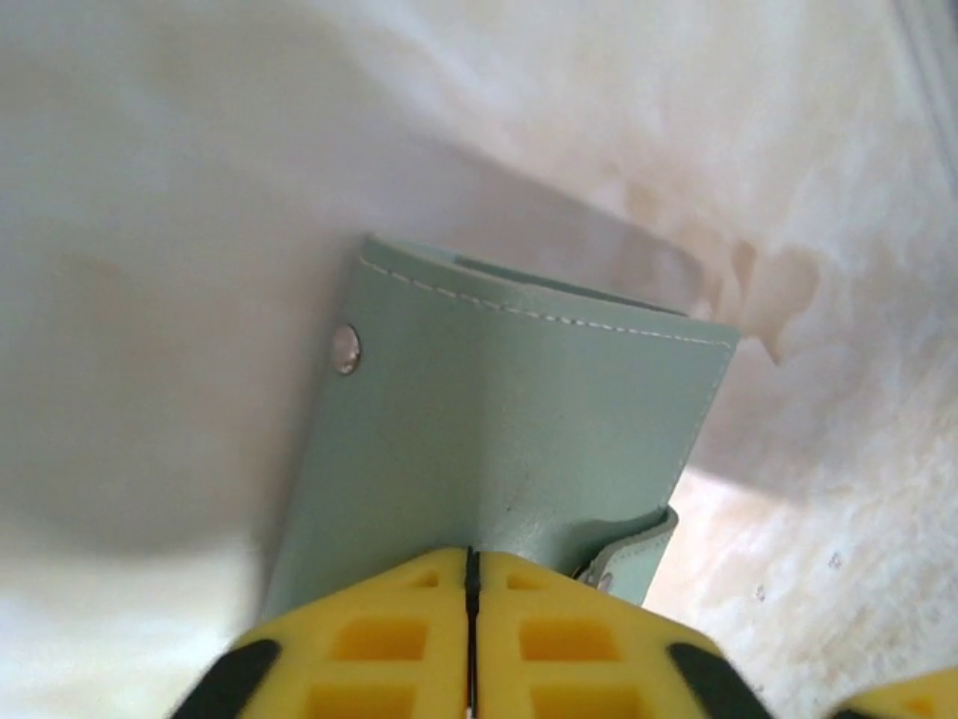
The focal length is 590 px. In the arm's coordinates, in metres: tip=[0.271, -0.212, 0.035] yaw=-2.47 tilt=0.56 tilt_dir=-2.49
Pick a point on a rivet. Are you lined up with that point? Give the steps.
Rivet: at (346, 349)
Spot straight below the gripper: (414, 505)
Error right in the image ≈ -0.013 m
Error up in the image ≈ 0.037 m
Image right, in the arm's axes = (cos(yaw), sin(yaw)) = (cos(-2.47), sin(-2.47)) = (-0.783, -0.622)
Image up, in the arm's axes = (-sin(yaw), cos(yaw)) = (0.622, -0.783)
Move = error right * image right + error up * image up = -0.013 * (-0.783, -0.622) + 0.037 * (0.622, -0.783) = (0.033, -0.021) m
Goal = tip + move = (0.271, -0.212) + (0.033, -0.021) = (0.304, -0.233) m
Distance to move = sqrt(0.033^2 + (-0.021)^2) = 0.039 m
Lined up (within 0.02 m)? 0.039 >= 0.02, so no
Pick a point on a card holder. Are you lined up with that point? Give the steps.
Card holder: at (509, 427)
Spot straight below the gripper: (414, 505)
Error right in the image ≈ 0.006 m
Error up in the image ≈ 0.026 m
Image right, in the arm's axes = (cos(yaw), sin(yaw)) = (cos(-2.47), sin(-2.47)) = (-0.783, -0.622)
Image up, in the arm's axes = (-sin(yaw), cos(yaw)) = (0.622, -0.783)
Move = error right * image right + error up * image up = 0.006 * (-0.783, -0.622) + 0.026 * (0.622, -0.783) = (0.011, -0.024) m
Goal = tip + move = (0.271, -0.212) + (0.011, -0.024) = (0.282, -0.236) m
Distance to move = sqrt(0.011^2 + (-0.024)^2) = 0.026 m
Lined up (within 0.02 m)? 0.026 >= 0.02, so no
